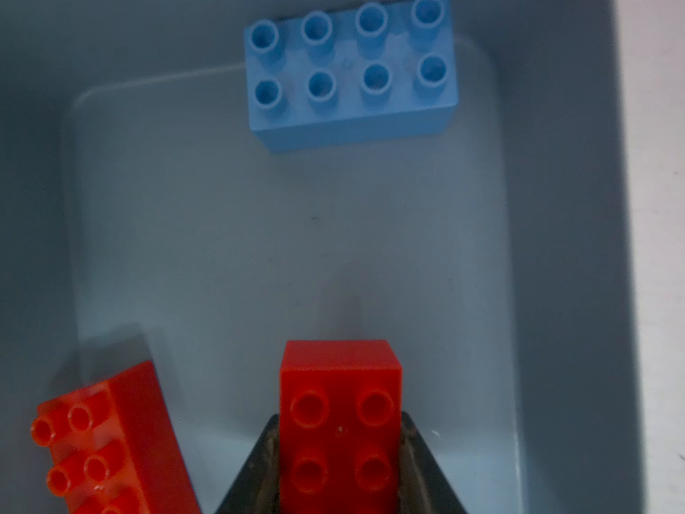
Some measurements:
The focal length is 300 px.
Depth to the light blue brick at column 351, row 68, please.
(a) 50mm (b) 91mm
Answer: (b)
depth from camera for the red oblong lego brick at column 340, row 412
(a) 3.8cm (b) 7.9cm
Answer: (b)
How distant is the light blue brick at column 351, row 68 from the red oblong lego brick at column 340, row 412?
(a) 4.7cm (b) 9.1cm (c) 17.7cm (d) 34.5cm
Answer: (b)
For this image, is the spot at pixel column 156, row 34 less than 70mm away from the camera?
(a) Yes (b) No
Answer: (b)
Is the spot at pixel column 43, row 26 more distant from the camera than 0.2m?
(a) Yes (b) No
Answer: (b)
